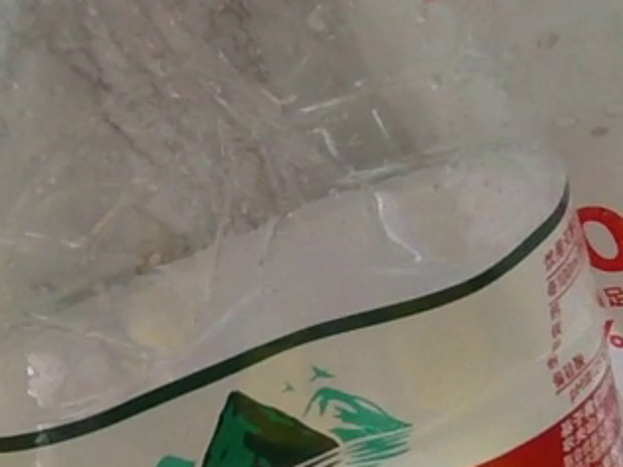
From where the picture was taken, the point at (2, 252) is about 100 mm away.
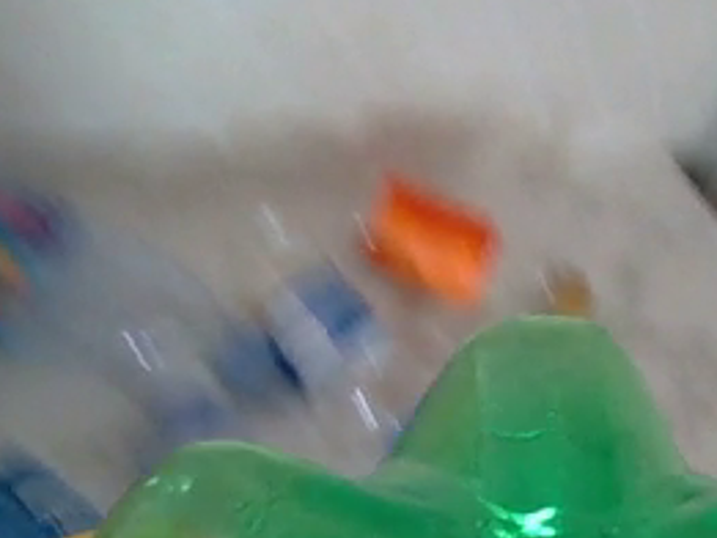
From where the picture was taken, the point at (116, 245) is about 582 mm away.
